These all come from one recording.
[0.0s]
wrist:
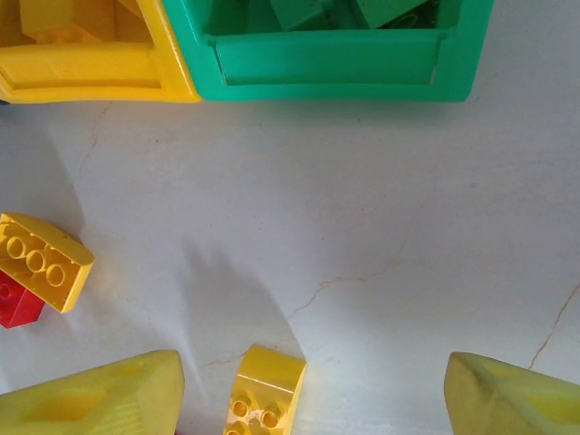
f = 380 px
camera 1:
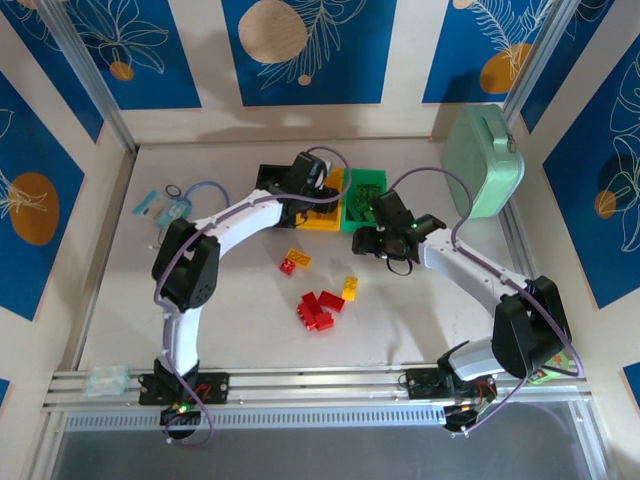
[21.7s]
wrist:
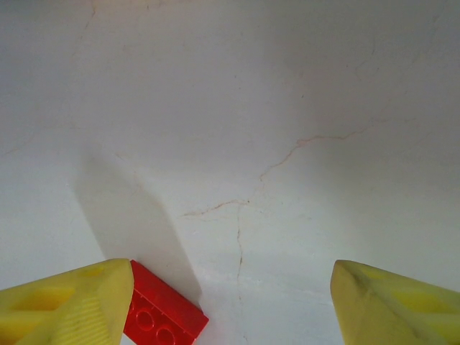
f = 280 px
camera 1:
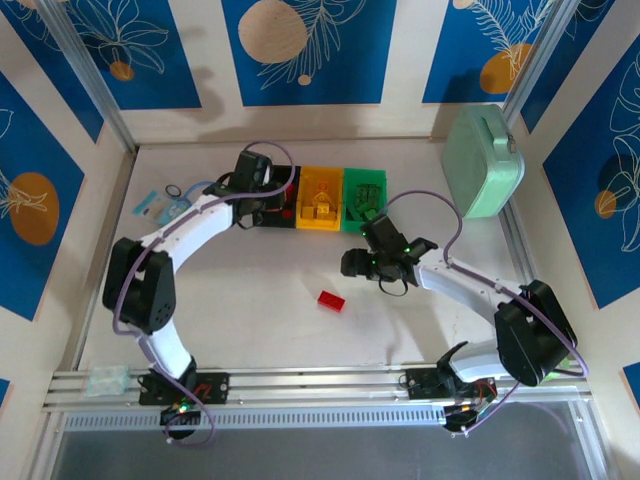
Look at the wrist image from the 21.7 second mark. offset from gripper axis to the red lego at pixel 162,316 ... 41 millimetres left, 76 millimetres down
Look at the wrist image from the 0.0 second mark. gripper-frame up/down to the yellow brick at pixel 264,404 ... 88 millimetres down
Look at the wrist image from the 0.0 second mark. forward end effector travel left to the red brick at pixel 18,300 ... 111 millimetres
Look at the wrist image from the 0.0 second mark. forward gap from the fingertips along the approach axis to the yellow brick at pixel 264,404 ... 61 millimetres
